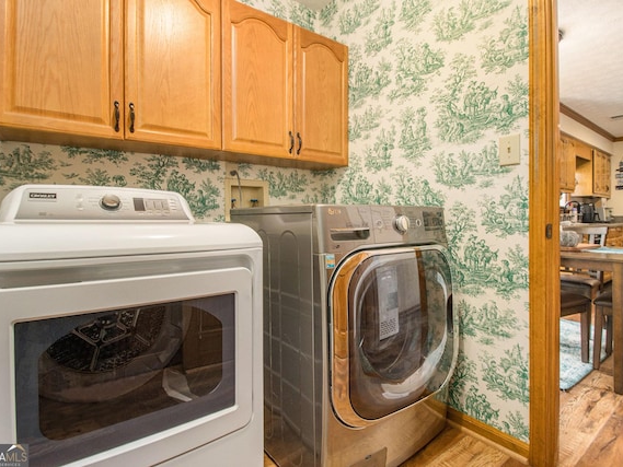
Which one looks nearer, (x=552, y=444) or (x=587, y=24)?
(x=552, y=444)

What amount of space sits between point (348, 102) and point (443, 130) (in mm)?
734

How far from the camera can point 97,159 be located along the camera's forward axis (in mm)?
1527

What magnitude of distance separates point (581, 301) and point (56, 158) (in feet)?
10.5

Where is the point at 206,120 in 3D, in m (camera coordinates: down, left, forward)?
(-0.53, 0.49, 1.51)

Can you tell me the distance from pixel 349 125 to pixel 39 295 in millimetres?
1828

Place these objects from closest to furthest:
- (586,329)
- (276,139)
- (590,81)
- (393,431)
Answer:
1. (393,431)
2. (276,139)
3. (586,329)
4. (590,81)

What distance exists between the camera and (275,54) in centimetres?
174

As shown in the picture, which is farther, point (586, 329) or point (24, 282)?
point (586, 329)

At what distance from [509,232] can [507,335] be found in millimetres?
438

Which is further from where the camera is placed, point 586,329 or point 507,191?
point 586,329

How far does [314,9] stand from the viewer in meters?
2.25

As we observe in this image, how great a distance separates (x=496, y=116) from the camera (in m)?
1.39

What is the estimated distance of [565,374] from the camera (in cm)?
210

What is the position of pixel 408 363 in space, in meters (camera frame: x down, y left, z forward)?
(0.52, -0.39, 1.29)

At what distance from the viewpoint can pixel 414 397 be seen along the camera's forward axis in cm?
128

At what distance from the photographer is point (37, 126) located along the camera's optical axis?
1.16 m

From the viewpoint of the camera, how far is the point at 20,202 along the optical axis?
2.93ft

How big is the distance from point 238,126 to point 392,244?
955 millimetres

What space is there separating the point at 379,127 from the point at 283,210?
0.99 metres

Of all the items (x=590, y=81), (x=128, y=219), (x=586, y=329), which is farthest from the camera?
(x=590, y=81)

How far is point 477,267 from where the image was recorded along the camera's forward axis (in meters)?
1.48

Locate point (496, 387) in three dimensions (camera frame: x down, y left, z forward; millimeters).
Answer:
(672, -805, 1416)
